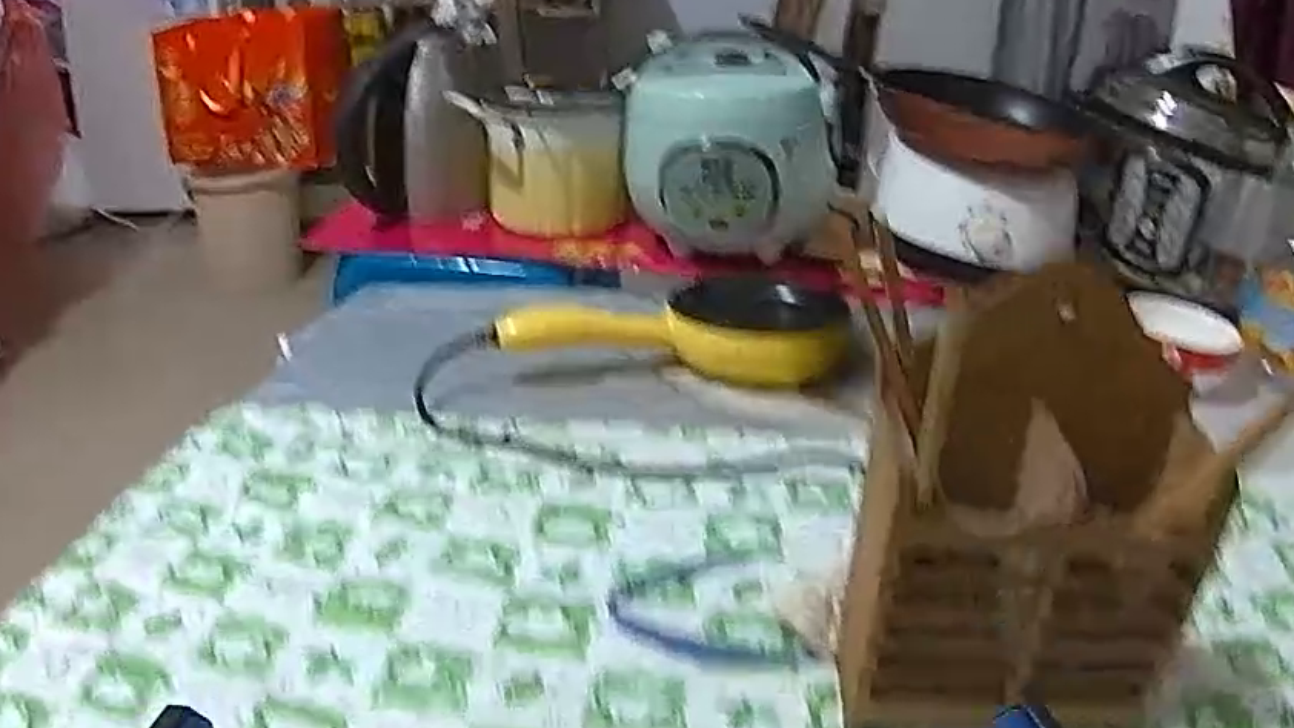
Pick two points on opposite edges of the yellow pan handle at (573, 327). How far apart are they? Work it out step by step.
Actual span ≈ 13.5 cm
Opposite edges: (495, 327), (669, 327)
Span in the image = 669 − 495 = 174 px
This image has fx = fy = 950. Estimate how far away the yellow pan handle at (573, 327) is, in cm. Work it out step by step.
Distance from the camera = focal length × actual span ÷ span in the image = 950 × 13.5 ÷ 174 = 73.7 cm
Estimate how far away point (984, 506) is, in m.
0.381
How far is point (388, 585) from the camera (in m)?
0.467
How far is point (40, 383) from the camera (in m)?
1.665
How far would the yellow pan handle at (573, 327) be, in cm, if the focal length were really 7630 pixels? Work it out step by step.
Distance from the camera = focal length × actual span ÷ span in the image = 7630 × 13.5 ÷ 174 = 592.0 cm
